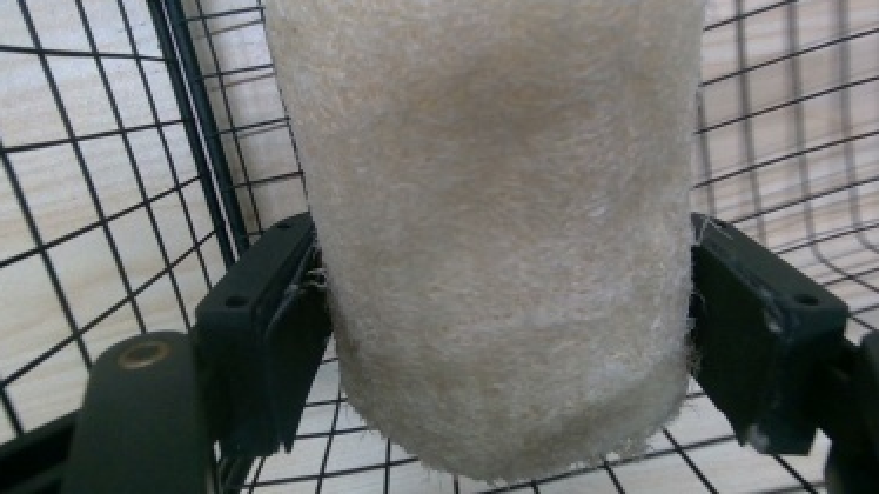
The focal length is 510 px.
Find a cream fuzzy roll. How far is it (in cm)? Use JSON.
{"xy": [485, 52], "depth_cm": 4.7}
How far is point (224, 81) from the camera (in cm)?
12.4
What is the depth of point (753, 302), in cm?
6.7
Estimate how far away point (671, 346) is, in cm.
6.4
